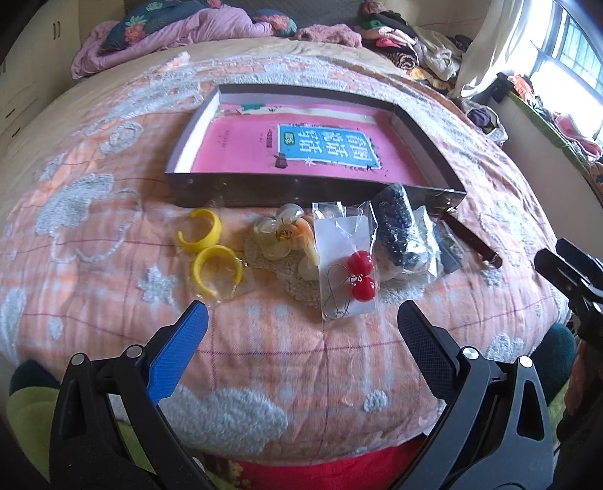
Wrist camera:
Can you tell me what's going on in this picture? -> Black grippers, one with a blue pad, reach in over a bed where a shallow box with a pink inside sits behind a row of small items, including yellow rings and a packet with red balls, with piles of clothes in the background.
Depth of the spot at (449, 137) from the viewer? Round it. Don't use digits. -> fifteen inches
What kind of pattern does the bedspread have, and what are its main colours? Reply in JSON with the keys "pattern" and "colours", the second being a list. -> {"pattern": "checks with flower shapes", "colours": ["pink", "white"]}
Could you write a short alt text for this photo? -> Robot grippers in front of a bed holding a shallow box and several small packaged accessories.
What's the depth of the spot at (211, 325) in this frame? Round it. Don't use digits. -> six inches
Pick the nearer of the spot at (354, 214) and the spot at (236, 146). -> the spot at (354, 214)
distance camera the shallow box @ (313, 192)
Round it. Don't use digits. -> eight inches
